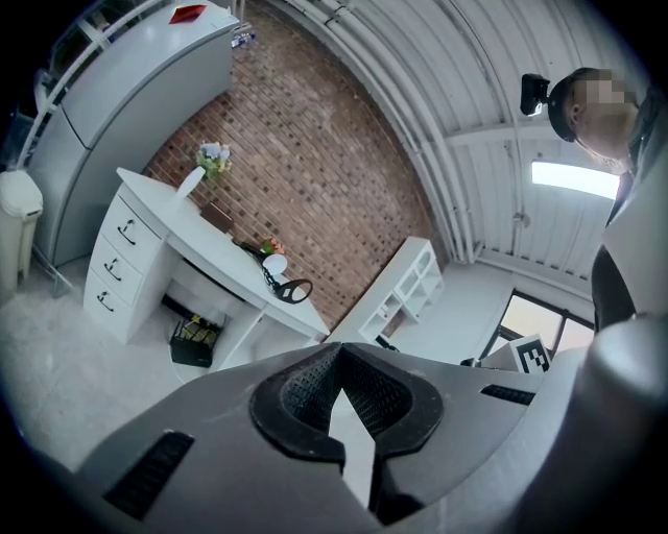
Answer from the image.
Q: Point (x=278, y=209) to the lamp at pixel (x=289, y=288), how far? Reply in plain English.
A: The direct distance between point (x=278, y=209) and the lamp at pixel (x=289, y=288) works out to 67.2 cm.
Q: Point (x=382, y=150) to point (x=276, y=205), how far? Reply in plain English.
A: The direct distance between point (x=382, y=150) and point (x=276, y=205) works out to 113.5 cm.
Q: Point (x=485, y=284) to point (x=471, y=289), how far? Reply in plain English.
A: The direct distance between point (x=485, y=284) and point (x=471, y=289) works out to 25.3 cm.
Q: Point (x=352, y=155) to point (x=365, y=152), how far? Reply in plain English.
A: The direct distance between point (x=352, y=155) and point (x=365, y=152) works out to 15.6 cm.
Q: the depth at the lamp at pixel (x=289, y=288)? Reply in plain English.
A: The lamp at pixel (x=289, y=288) appears at a camera distance of 68.2 cm.
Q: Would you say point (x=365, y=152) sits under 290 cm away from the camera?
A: Yes.
